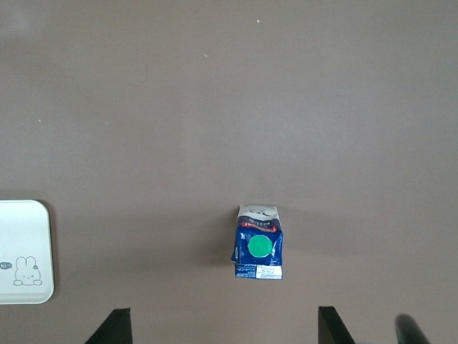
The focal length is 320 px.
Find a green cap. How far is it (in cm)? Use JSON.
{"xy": [258, 245], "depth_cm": 45.4}
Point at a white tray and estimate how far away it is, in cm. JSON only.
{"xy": [16, 254], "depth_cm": 65.6}
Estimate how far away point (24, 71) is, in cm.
62.6
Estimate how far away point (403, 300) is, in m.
0.678
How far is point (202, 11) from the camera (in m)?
0.614
